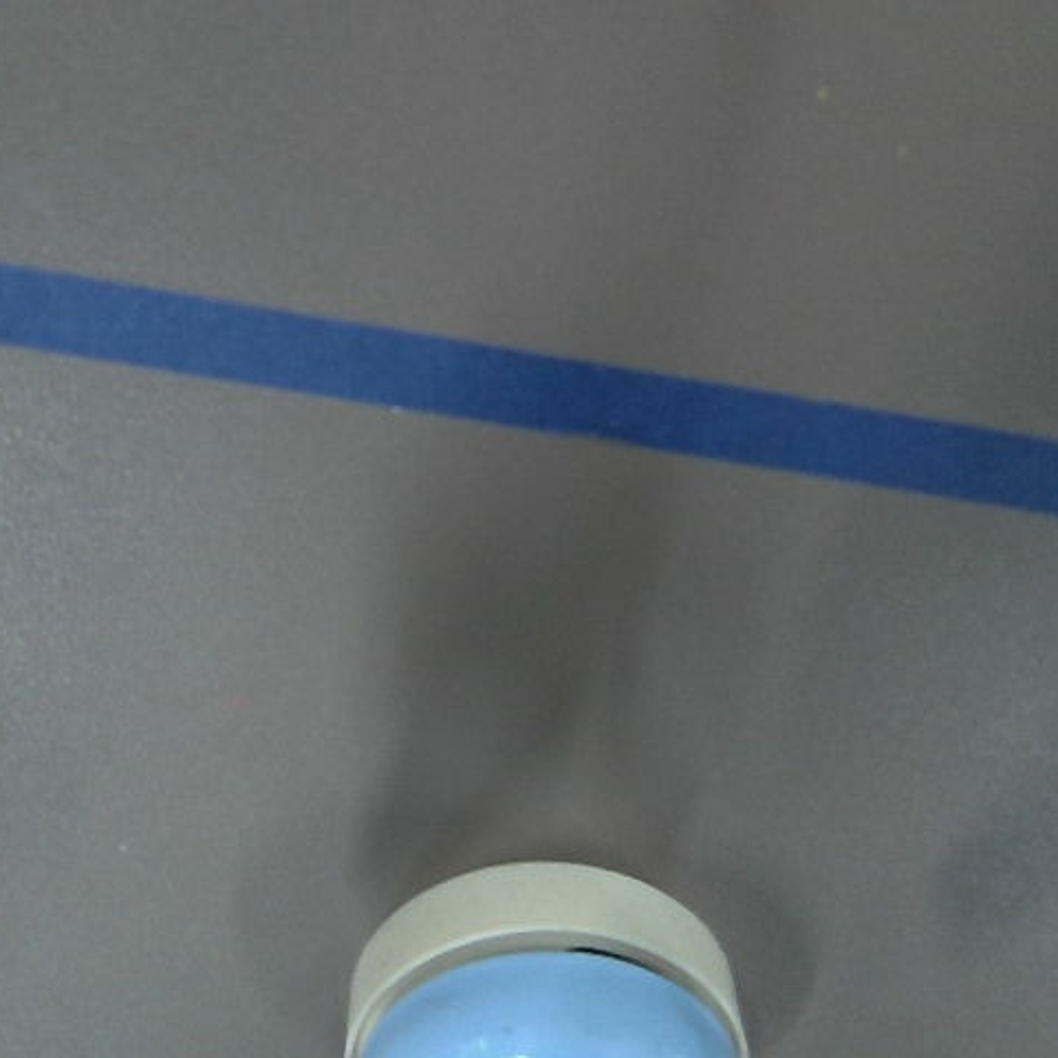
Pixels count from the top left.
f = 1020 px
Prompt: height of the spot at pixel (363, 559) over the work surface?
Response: roughly 0 millimetres

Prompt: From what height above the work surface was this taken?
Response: roughly 136 millimetres

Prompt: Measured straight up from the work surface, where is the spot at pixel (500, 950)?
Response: roughly 18 millimetres

